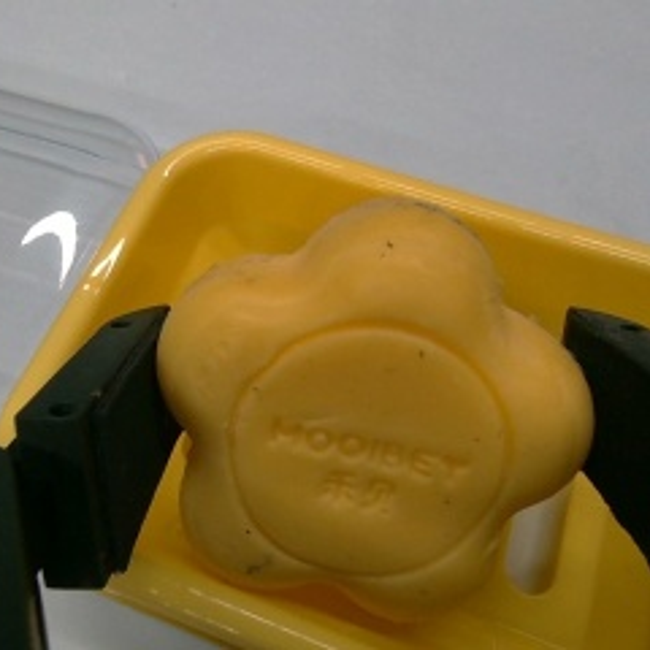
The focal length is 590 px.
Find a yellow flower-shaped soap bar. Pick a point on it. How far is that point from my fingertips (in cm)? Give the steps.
Where the fingertips would meet: at (362, 359), depth ≈ 11.2 cm
Yellow flower-shaped soap bar: at (377, 399), depth ≈ 6.9 cm
Forward = object depth − fingertip depth = 6.9 − 11.2 = -4.3 cm
Right of the fingertips ≈ -0.2 cm
Down from the fingertips ≈ 0.2 cm
Distance = √(forward² + right² + down²) = √((-4.3)² + (-0.2)² + 0.2²) = 4.3 cm
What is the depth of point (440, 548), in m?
0.072
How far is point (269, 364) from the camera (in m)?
0.069
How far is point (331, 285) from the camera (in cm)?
6.8
